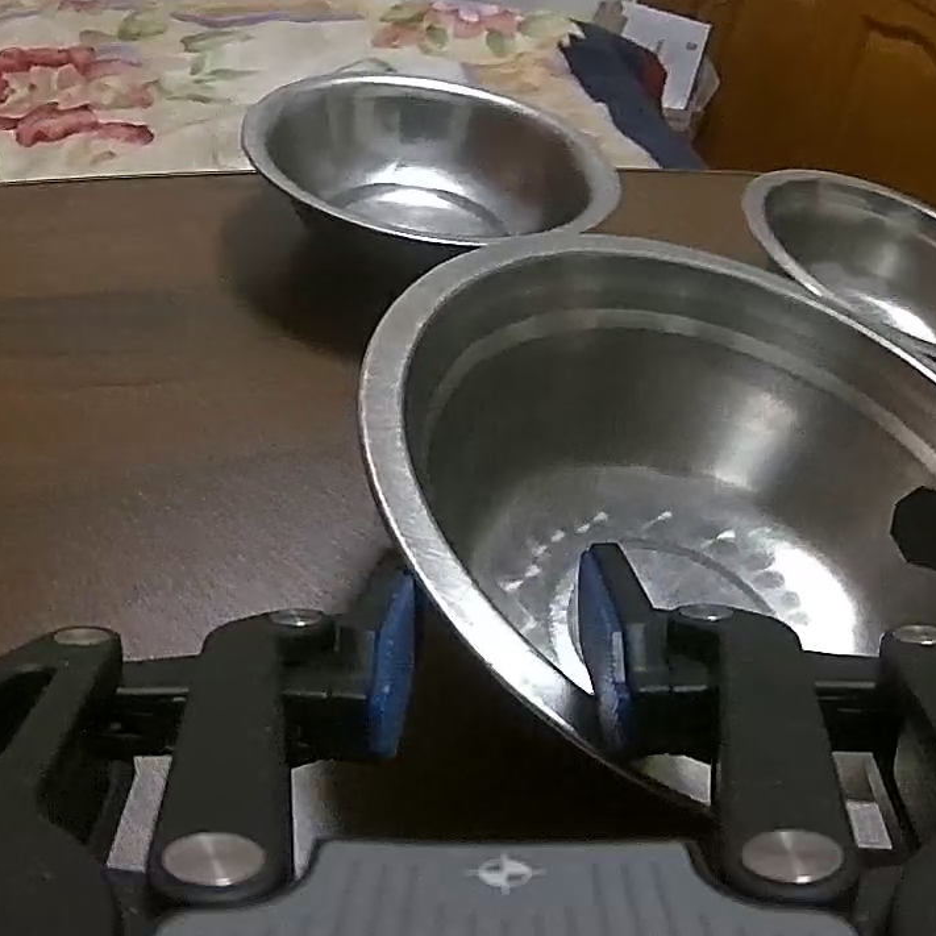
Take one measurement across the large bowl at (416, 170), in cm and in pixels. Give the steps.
Real size ≈ 13.2 cm
Opposite edges: (246, 152), (618, 195)
Size in pixels = sqrt((618 - 246)^2 + (195 - 152)^2) = 374 px
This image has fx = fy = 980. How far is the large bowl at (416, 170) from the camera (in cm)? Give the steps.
Depth = focal length * real size / size in pixels = 980 * 13.2 / 374 = 34.6 cm
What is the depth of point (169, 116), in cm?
101.5
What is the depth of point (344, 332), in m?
0.310
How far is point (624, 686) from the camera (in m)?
0.104
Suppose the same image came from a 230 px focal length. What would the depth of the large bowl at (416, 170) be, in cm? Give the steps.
Depth = focal length * real size / size in pixels = 230 * 13.2 / 374 = 8.1 cm
